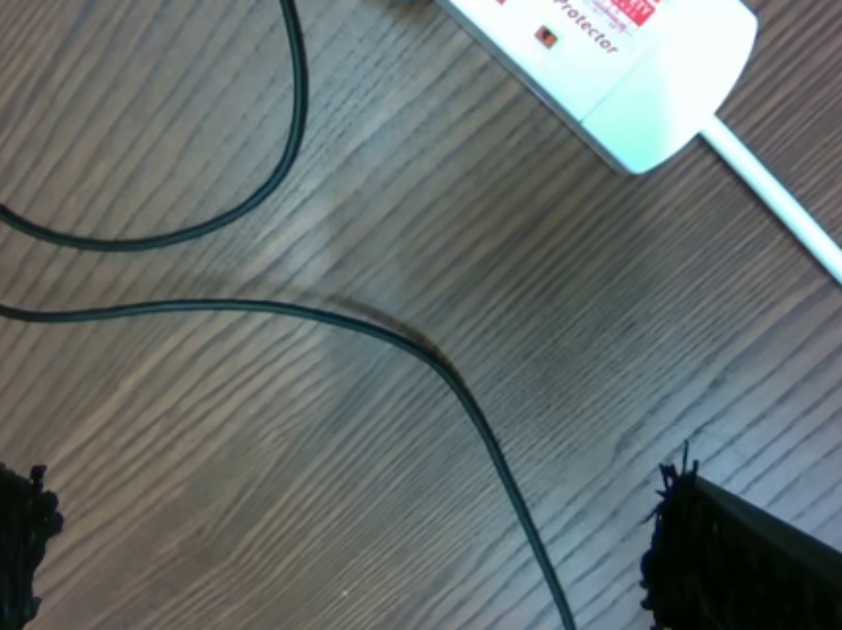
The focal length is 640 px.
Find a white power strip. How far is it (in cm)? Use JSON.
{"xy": [589, 0], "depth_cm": 21.3}
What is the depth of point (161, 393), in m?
0.289
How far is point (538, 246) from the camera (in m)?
0.256
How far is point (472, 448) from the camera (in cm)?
27.5
